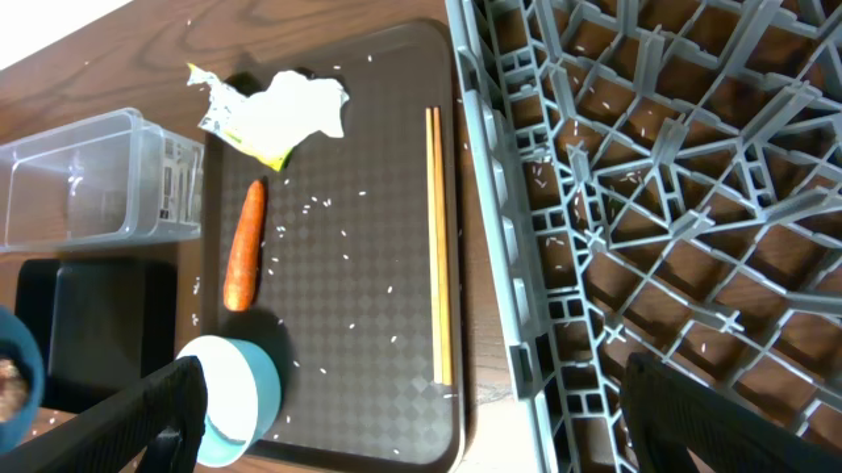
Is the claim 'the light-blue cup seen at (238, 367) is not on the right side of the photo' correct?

yes

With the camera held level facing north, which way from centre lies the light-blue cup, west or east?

west

